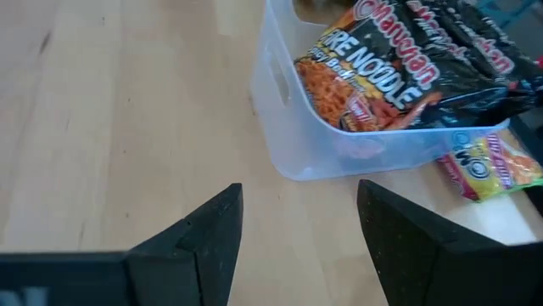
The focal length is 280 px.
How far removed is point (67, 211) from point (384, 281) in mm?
178

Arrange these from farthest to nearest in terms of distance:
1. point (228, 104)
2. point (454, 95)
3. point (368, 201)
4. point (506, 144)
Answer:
point (506, 144), point (228, 104), point (454, 95), point (368, 201)

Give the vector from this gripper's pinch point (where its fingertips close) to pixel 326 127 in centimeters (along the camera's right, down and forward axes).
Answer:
(1.9, -3.3, 4.5)

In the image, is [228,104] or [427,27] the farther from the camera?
[228,104]

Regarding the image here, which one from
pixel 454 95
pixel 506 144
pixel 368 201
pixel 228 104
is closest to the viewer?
pixel 368 201

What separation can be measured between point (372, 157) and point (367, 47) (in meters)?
0.089

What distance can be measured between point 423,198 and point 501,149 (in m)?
0.114

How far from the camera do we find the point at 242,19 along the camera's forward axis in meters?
0.314

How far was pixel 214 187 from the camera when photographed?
0.204 m

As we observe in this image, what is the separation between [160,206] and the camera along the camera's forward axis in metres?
0.184

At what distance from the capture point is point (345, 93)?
224 millimetres

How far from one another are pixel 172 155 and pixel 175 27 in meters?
0.146

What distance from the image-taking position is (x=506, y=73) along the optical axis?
0.193 m

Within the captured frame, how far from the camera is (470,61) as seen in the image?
0.627 feet

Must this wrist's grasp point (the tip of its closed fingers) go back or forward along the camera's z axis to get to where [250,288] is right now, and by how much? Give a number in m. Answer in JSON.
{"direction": "forward", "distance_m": 0.067}

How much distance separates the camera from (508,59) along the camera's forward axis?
0.199m

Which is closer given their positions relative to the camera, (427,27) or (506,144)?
(427,27)

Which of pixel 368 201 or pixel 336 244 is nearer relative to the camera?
pixel 368 201

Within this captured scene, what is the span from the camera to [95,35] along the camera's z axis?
237 mm

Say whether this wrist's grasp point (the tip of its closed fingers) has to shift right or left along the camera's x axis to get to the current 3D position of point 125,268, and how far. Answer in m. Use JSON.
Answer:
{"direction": "left", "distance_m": 0.030}

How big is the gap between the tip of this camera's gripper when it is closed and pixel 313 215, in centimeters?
11.6

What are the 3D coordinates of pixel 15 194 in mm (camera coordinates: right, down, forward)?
(-152, 24, 161)

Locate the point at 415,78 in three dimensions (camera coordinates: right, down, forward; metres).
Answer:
(0.102, -0.053, 0.196)

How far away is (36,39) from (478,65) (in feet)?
1.094

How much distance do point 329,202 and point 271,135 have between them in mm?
74

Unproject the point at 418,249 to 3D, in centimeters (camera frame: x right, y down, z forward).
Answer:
(3.6, 2.4, 6.7)

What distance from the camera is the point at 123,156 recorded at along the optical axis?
7.59 inches
